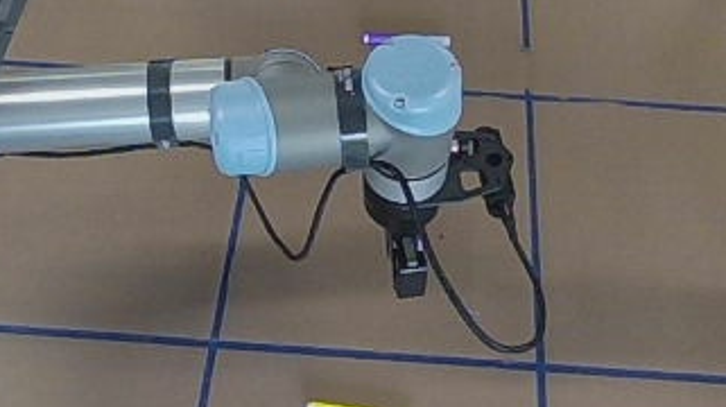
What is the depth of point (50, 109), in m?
0.73
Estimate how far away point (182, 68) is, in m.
0.75
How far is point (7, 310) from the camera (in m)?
1.05
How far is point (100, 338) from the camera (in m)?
1.03
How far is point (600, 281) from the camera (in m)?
1.07
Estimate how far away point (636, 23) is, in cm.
133.1
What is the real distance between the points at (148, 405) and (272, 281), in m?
0.21
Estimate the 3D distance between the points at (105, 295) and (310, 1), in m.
0.56
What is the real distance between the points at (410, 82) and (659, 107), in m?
0.73
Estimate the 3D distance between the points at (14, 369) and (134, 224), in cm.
22.5
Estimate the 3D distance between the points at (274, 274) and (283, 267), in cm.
1.5
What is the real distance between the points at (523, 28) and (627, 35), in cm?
16.3
